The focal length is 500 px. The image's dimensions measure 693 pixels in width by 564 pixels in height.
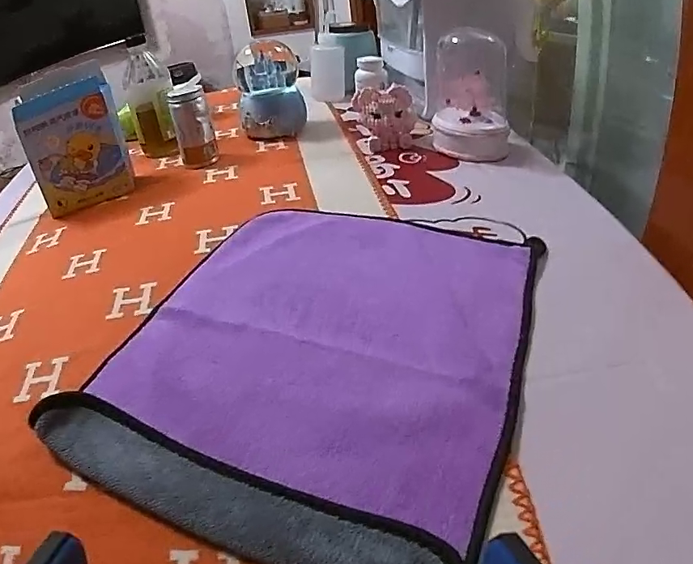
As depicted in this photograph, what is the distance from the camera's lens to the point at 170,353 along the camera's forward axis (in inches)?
13.79

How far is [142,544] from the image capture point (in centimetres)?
23.1

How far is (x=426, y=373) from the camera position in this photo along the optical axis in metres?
0.325

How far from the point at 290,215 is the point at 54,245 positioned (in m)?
0.295

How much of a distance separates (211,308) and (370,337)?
0.434 feet

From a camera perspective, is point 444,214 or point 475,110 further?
point 475,110

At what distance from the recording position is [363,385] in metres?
0.318

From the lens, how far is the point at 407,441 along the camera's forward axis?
11.05 inches

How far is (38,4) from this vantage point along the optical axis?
170.5 cm

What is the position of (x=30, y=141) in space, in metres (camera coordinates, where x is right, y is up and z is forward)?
(-0.390, 0.205, 0.529)

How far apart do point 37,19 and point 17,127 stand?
1.897 meters

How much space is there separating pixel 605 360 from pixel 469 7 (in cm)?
53.8

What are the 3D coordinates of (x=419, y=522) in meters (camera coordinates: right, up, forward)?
(0.041, -0.123, 0.236)

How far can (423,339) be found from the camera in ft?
1.157

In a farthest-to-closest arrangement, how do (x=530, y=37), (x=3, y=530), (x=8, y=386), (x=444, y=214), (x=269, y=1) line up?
(x=269, y=1)
(x=530, y=37)
(x=444, y=214)
(x=8, y=386)
(x=3, y=530)

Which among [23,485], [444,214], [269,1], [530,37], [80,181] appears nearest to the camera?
[23,485]

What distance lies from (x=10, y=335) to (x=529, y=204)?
22.09 inches

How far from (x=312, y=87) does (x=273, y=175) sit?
14.23 inches

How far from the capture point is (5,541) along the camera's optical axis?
22.5 cm

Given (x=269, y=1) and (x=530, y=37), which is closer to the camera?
(x=530, y=37)

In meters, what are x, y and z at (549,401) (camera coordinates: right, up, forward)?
(0.138, -0.073, 0.307)

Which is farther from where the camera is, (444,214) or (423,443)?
(444,214)

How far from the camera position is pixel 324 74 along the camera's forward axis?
2.847 ft
